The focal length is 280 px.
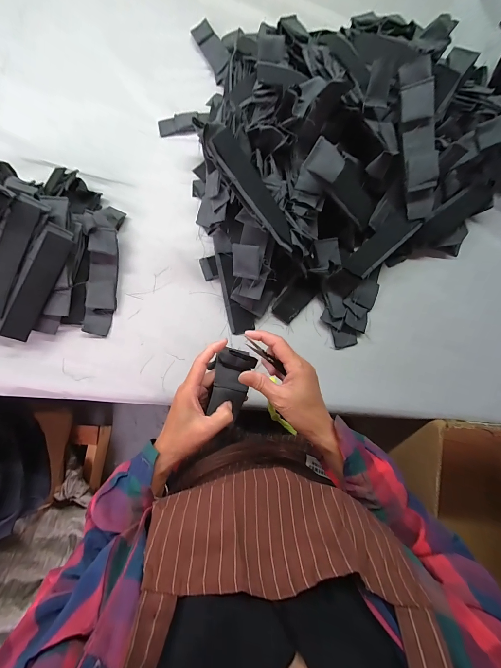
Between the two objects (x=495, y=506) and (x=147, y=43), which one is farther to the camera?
(x=495, y=506)

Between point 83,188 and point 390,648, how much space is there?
0.708 meters

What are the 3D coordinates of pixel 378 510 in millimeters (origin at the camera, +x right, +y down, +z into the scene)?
(145, 200, 317)

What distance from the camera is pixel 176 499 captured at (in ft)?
0.927

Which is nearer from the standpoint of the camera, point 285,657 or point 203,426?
point 285,657

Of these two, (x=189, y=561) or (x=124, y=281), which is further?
(x=124, y=281)

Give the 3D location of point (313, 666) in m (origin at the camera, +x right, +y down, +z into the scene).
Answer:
(0.040, 0.210, 0.177)

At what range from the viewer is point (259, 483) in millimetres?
294

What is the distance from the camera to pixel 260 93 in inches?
19.11

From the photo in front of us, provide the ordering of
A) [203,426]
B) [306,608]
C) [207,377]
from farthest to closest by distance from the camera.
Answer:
[207,377], [203,426], [306,608]

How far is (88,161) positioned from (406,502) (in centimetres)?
89.1

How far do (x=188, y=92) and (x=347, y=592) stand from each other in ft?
3.059

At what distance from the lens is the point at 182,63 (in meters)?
0.677

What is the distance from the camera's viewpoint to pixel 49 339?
0.504m

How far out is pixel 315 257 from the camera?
0.519m

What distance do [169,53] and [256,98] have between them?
38.5 cm

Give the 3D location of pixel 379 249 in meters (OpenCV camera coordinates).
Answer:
(0.228, -0.149, 0.496)

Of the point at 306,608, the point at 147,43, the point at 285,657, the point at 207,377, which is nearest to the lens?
the point at 285,657

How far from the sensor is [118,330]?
50.8 centimetres

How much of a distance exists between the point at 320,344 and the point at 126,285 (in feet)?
1.247

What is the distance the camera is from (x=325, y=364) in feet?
2.372

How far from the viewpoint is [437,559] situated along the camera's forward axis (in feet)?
0.965

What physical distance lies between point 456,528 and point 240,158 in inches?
56.50
